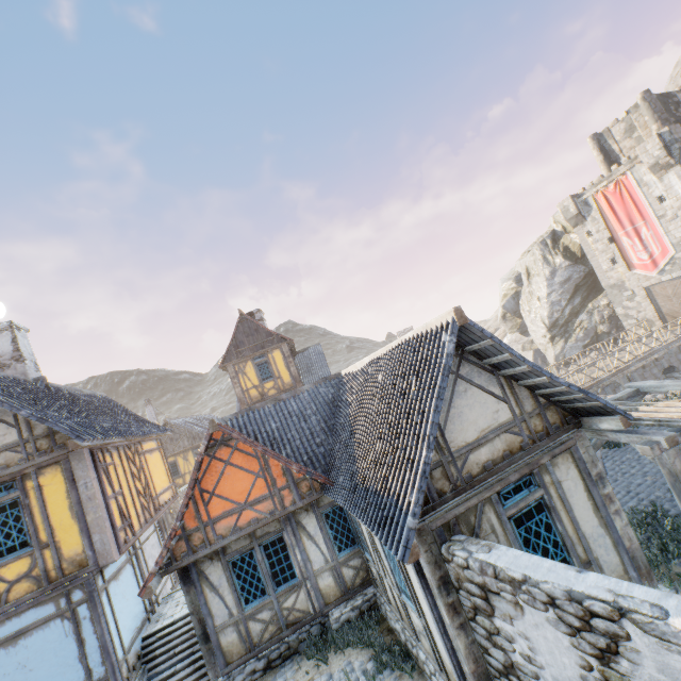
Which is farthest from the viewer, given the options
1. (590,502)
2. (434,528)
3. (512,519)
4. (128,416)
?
(128,416)

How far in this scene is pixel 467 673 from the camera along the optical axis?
5250 millimetres

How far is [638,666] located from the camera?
3350mm

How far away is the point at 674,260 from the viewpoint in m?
27.8

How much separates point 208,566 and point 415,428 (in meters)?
7.22

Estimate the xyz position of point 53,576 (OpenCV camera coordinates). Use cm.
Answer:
(-702, 577, 834)

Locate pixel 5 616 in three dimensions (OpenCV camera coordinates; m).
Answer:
(-7.73, 6.38, 7.87)

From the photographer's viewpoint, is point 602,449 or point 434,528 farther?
point 602,449

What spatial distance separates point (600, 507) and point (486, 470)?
2.32 meters

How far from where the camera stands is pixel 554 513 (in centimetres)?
608

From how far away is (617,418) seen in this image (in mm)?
6203

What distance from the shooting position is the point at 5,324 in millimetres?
11922

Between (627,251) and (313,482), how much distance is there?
35715mm

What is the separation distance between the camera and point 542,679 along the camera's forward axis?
171 inches

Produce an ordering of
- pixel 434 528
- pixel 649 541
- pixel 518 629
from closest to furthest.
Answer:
pixel 518 629 < pixel 434 528 < pixel 649 541

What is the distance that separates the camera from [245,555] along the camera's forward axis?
919cm

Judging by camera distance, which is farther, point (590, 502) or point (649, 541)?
point (649, 541)

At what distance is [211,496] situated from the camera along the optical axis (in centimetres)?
880

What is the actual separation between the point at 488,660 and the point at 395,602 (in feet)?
10.3

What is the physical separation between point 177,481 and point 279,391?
51.1ft

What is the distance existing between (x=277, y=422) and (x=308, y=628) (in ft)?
18.4

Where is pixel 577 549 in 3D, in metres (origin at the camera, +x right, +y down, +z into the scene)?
(4.22, 3.73, 6.07)
